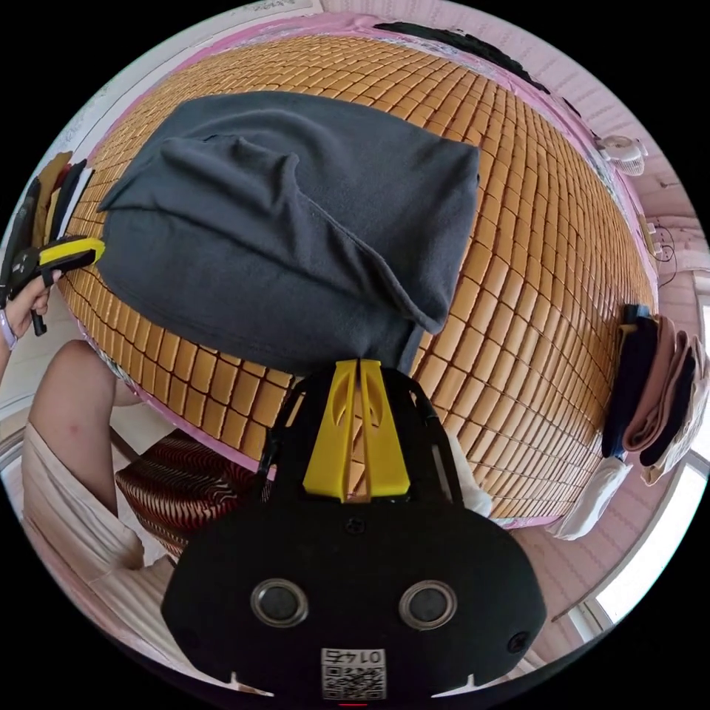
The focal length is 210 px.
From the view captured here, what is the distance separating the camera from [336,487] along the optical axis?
0.057 m

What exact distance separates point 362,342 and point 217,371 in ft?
0.446

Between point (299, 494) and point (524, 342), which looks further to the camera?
point (524, 342)

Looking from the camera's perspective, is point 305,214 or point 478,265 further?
point 478,265

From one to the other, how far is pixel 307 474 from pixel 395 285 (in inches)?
5.21

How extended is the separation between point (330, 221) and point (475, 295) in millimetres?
148

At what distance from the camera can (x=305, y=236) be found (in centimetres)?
14.3

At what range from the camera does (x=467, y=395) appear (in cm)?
18.8

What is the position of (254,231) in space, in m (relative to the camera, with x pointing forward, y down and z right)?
(0.142, -0.109, -0.085)

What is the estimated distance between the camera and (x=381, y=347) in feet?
0.525

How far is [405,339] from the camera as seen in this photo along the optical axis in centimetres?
16.0

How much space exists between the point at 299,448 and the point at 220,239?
0.189m

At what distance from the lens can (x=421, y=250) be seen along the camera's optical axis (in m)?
0.148

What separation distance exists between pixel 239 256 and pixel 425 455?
193 millimetres

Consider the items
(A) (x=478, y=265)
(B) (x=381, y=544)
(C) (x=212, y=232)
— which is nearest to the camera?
(B) (x=381, y=544)

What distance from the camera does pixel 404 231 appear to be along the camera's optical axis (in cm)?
15.1

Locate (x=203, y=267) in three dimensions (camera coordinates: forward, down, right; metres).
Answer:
(0.146, -0.085, -0.138)

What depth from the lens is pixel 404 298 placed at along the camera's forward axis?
145 mm

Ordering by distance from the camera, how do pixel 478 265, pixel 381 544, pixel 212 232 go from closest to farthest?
pixel 381 544, pixel 212 232, pixel 478 265

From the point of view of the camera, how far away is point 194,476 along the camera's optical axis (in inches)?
11.26

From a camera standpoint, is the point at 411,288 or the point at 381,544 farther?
the point at 411,288

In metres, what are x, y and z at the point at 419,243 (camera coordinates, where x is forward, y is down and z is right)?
(0.148, -0.096, 0.052)

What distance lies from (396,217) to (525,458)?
0.327m
